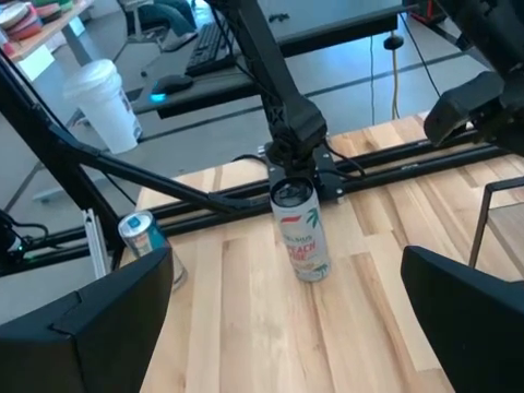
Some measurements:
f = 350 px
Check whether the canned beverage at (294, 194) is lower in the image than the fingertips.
No.
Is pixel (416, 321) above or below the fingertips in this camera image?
Below.
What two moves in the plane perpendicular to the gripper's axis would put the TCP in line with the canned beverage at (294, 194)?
1.3 in right / 3.5 in down.
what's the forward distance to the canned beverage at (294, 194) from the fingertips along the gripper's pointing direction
Approximately 12.0 in.
